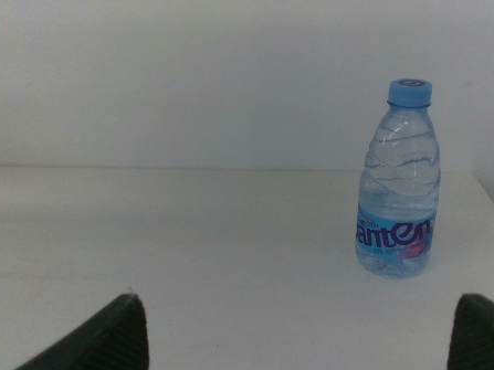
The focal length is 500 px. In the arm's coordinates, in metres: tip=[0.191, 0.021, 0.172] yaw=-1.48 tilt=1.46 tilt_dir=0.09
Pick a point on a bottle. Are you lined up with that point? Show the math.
Bottle: pixel (399, 183)
Spot straight below the gripper: below the image
Offset right in the image ≈ 0.097 m
Offset up in the image ≈ 0.275 m
Image right, in the arm's axes = (cos(yaw), sin(yaw)) = (cos(-1.48), sin(-1.48)) = (0.091, -0.996)
Image up, in the arm's axes = (-sin(yaw), cos(yaw)) = (0.996, 0.091)
Move = offset right × image right + offset up × image up = 0.097 × (0.091, -0.996) + 0.275 × (0.996, 0.091) = (0.283, -0.072) m
Target = tip + move = (0.191, 0.021) + (0.283, -0.072) = (0.474, -0.051) m
Length of the move = √(0.283² + (-0.072)²) = 0.292 m
Lined up (within 0.02 m)? 0.292 ≥ 0.02, so no
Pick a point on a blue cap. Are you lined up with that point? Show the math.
Blue cap: pixel (409, 90)
Spot straight below the gripper: below the image
Offset right in the image ≈ 0.096 m
Offset up in the image ≈ 0.281 m
Image right, in the arm's axes = (cos(yaw), sin(yaw)) = (cos(-1.48), sin(-1.48)) = (0.091, -0.996)
Image up, in the arm's axes = (-sin(yaw), cos(yaw)) = (0.996, 0.091)
Move = offset right × image right + offset up × image up = 0.096 × (0.091, -0.996) + 0.281 × (0.996, 0.091) = (0.289, -0.070) m
Target = tip + move = (0.191, 0.021) + (0.289, -0.070) = (0.480, -0.049) m
Length of the move = √(0.289² + (-0.070)²) = 0.297 m
Lined up (within 0.02 m)? 0.297 ≥ 0.02, so no
